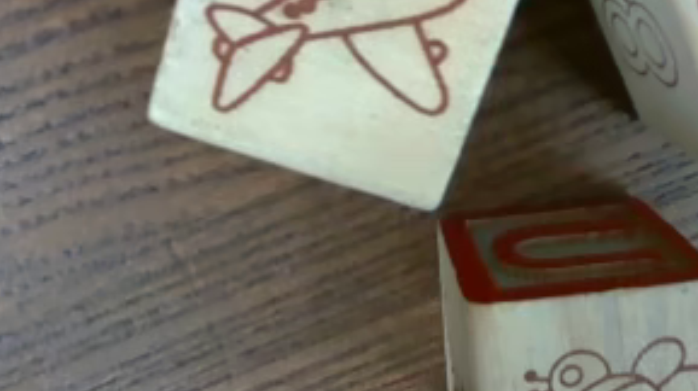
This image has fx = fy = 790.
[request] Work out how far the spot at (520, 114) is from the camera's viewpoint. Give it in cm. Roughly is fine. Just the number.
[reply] 11
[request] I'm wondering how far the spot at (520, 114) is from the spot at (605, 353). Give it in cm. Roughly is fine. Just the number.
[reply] 4
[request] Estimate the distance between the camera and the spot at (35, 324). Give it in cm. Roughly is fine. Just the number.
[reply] 12
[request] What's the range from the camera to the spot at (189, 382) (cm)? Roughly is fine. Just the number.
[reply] 12
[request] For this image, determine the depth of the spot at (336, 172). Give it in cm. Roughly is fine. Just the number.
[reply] 8
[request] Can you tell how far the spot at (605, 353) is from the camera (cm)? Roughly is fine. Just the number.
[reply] 9
